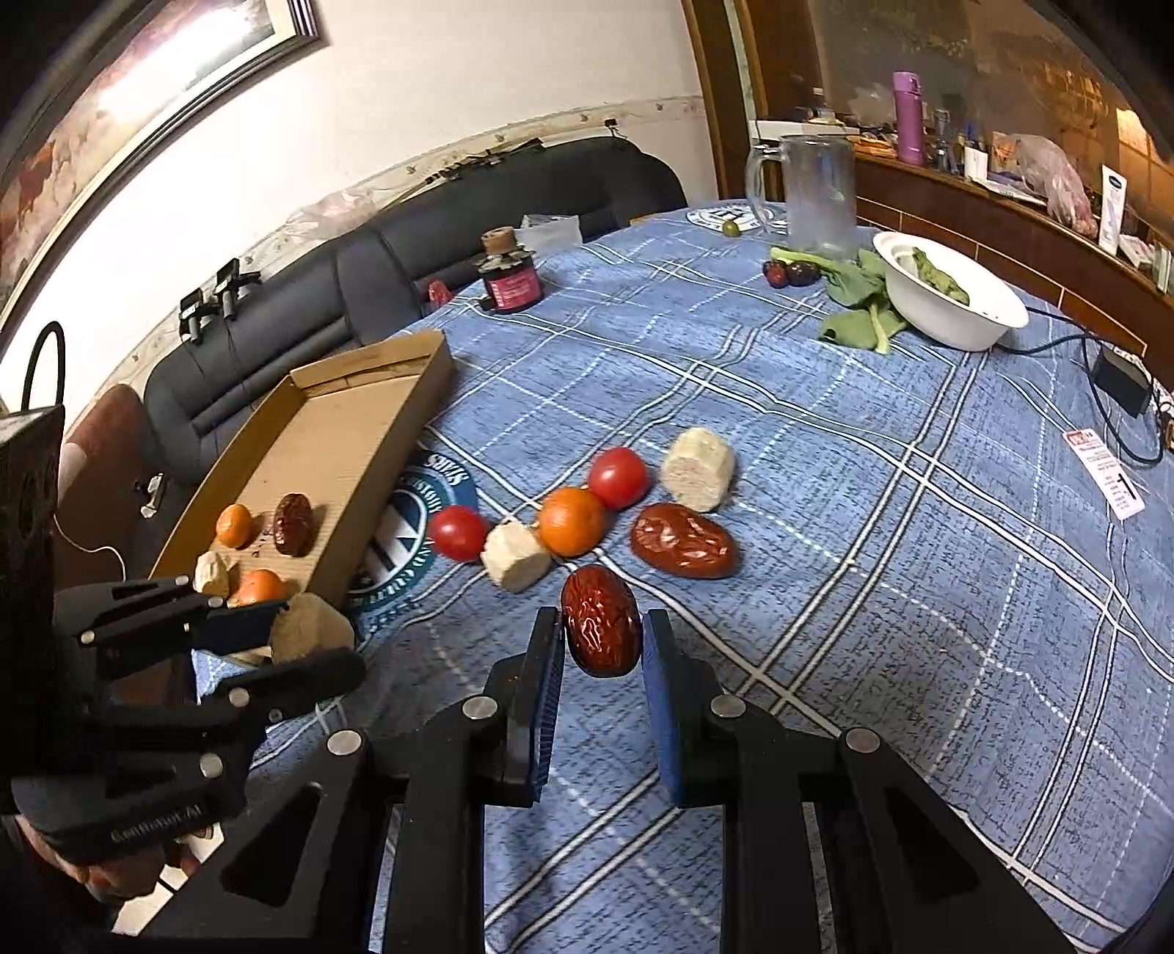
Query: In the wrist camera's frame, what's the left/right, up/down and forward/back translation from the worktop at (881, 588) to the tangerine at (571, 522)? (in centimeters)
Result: left 14.0; up 3.0; forward 3.2
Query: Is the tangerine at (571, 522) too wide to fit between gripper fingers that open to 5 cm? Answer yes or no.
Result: No
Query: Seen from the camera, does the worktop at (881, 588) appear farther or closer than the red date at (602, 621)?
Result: farther
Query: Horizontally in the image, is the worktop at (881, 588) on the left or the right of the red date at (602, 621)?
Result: right
